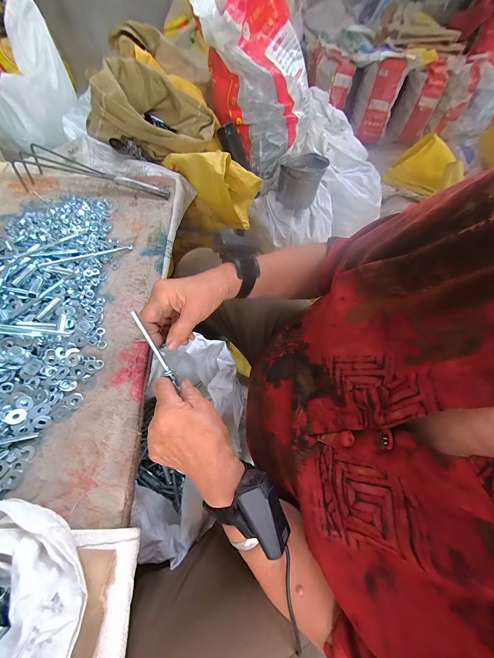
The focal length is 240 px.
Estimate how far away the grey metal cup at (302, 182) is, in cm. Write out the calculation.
Edge pixels: (310, 152), (286, 209)
Actual span ≈ 20.5 cm
Apparent span = √((310 - 286)² + (209 - 152)²) = 62 px
Depth = focal length × actual span / apparent span = 240 × 20.5 / 62 = 79.4 cm
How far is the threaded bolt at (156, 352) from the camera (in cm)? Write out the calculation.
Edge pixels: (130, 314), (180, 391)
Actual span ≈ 11.1 cm
Apparent span = √((180 - 130)² + (391 - 314)²) = 92 px
Depth = focal length × actual span / apparent span = 240 × 11.1 / 92 = 29.0 cm
